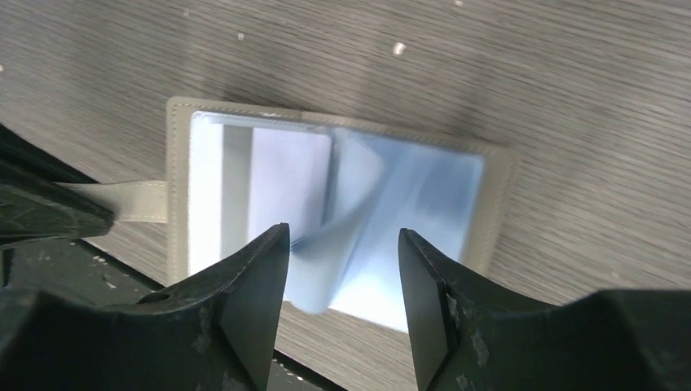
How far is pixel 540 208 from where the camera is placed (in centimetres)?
15.2

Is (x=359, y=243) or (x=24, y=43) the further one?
(x=24, y=43)

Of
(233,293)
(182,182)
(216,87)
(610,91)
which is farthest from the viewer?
(216,87)

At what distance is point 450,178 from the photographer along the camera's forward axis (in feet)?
0.509

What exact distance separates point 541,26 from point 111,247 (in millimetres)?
289

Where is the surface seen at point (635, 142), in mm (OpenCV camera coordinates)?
(112, -21, 135)

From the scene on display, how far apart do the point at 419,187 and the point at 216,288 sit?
0.333ft

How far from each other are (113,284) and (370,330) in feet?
0.648

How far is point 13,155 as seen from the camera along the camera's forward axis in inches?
5.14

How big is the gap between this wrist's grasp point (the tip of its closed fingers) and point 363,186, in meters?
0.028

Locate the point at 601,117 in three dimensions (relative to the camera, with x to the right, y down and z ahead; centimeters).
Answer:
(9.9, -3.1, 13.6)

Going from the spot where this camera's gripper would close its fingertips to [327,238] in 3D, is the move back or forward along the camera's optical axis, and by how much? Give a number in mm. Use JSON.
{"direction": "forward", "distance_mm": 24}

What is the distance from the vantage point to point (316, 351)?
214 millimetres

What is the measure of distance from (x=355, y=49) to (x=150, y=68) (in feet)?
0.401

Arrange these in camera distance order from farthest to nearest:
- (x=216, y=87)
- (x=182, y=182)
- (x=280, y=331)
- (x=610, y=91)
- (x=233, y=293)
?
(x=280, y=331) → (x=216, y=87) → (x=182, y=182) → (x=610, y=91) → (x=233, y=293)

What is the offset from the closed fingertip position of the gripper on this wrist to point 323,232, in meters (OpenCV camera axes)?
(-0.009, 0.001, 0.024)

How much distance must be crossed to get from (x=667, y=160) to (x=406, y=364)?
0.153m

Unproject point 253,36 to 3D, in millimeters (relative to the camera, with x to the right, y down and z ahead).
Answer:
(-46, -79, 173)

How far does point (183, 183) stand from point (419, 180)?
0.353ft

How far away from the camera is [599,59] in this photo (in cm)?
13.2

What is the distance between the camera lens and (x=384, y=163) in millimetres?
159

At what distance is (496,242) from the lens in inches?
6.37

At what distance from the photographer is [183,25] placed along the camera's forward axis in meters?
0.184

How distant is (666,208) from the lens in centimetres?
13.7

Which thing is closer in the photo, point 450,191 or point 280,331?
point 450,191

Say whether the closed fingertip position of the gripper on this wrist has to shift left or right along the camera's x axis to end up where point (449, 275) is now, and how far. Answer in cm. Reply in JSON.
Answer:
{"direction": "right", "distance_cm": 3.0}

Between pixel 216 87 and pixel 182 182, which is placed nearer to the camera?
pixel 182 182
